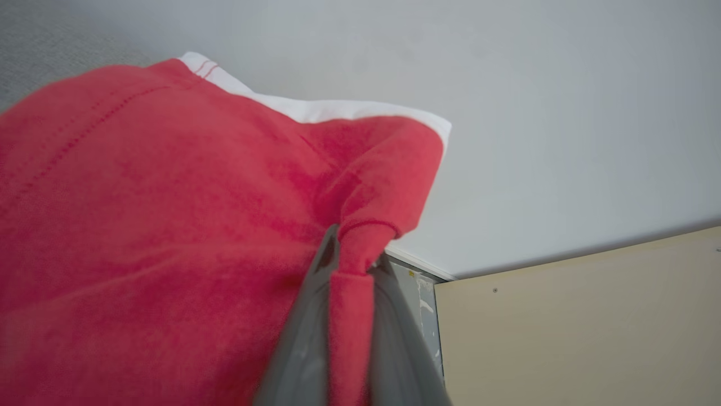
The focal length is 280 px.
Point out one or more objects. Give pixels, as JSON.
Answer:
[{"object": "beige panel", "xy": [581, 327]}, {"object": "garment", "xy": [168, 225]}]

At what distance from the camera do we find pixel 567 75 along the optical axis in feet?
1.010

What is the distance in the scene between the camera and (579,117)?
0.343 m

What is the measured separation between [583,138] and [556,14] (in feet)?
0.565

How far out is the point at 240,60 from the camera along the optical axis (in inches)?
12.43

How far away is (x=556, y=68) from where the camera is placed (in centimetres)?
30.4

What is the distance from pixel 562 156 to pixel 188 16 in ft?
1.620

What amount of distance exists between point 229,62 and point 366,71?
0.528ft

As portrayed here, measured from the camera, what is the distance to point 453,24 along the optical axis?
0.277 meters

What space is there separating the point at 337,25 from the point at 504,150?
281 mm

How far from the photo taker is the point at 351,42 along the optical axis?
0.298 meters

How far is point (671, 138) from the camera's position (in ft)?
1.091

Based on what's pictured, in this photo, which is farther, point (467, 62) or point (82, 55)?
point (467, 62)

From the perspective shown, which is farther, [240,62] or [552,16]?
[240,62]

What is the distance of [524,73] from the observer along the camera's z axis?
12.35 inches

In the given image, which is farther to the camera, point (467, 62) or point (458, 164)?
point (458, 164)

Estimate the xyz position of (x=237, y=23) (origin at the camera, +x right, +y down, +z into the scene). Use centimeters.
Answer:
(-12.9, -20.8, 28.3)

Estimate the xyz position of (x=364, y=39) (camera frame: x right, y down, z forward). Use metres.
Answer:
(0.003, -0.198, 0.294)
